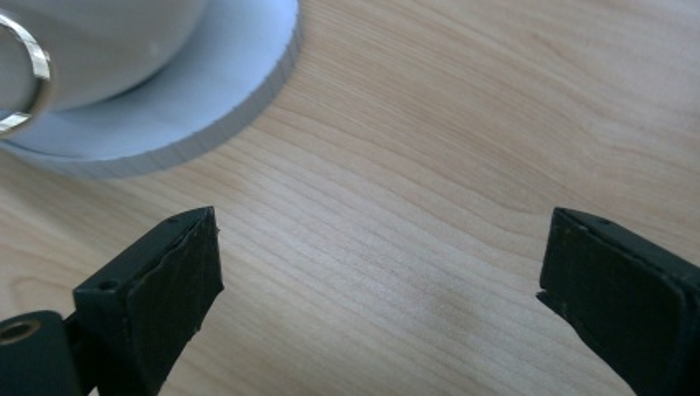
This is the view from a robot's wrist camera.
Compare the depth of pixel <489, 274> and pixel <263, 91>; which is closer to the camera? pixel <489, 274>
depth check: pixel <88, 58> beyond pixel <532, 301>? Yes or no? No.
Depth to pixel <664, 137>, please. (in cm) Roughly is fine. 16
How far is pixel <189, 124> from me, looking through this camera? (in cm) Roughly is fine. 15
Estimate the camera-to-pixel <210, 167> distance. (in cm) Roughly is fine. 16
